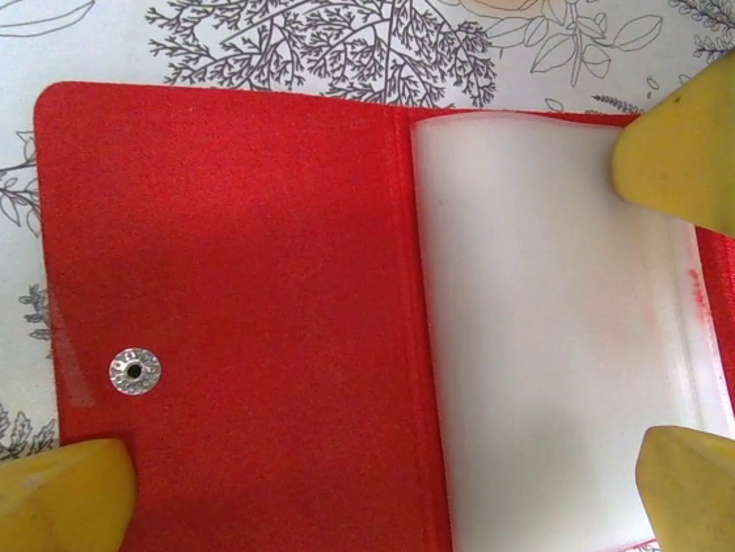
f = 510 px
Depth estimate for point (514,137), please. Use inches. Number only.
=> 4.5
Tell me how far into the scene point (41,366) sits, measured from the camera. Use inches. Number only.
=> 3.8
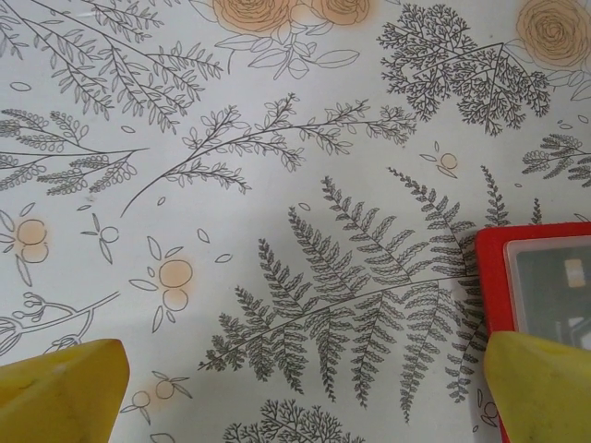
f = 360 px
Depth estimate for point (224,117), please. Use inches. Number only.
=> 6.0
Tell me how far into the scene point (20,317) sits, measured from the camera. Use inches. Number only.
=> 5.3
